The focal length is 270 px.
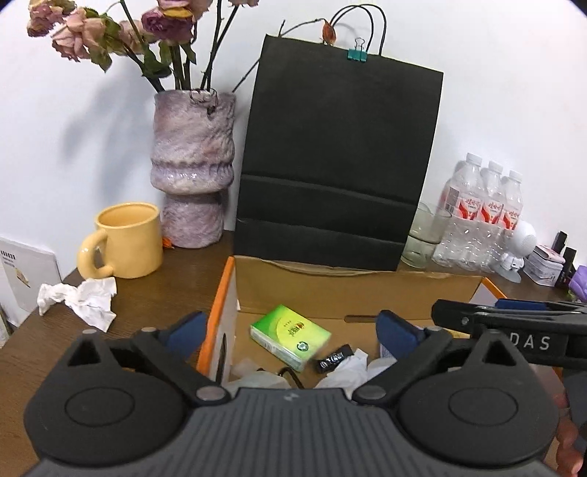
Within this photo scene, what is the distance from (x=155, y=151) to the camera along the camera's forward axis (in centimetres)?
34.7

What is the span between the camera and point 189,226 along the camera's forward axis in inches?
15.83

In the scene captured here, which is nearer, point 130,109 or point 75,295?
point 75,295

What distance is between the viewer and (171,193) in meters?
0.366

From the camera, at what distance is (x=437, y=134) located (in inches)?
16.93

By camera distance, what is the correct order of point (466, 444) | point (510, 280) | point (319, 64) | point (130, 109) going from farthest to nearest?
point (510, 280) → point (130, 109) → point (319, 64) → point (466, 444)

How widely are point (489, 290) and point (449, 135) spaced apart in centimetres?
30.3

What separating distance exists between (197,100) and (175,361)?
0.338 metres

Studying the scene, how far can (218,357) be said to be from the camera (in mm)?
182

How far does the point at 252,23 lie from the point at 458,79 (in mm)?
387

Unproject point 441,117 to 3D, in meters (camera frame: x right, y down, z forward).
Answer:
(0.276, -0.238, 0.414)

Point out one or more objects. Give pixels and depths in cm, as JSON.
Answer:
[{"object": "yellow mug", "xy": [127, 246], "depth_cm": 30.3}, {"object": "crumpled tissue", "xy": [79, 301], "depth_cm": 24.1}, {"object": "black paper bag", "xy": [338, 165], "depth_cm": 35.7}, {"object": "cardboard box", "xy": [349, 290], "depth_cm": 29.9}, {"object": "green packet", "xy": [290, 336], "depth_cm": 25.4}]

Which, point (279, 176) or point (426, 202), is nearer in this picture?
point (279, 176)

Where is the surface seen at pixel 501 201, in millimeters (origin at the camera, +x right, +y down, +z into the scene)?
(422, -89, 430)

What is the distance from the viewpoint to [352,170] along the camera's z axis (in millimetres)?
358

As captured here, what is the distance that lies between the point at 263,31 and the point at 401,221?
391 mm

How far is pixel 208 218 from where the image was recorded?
0.414 m

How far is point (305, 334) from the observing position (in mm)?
257
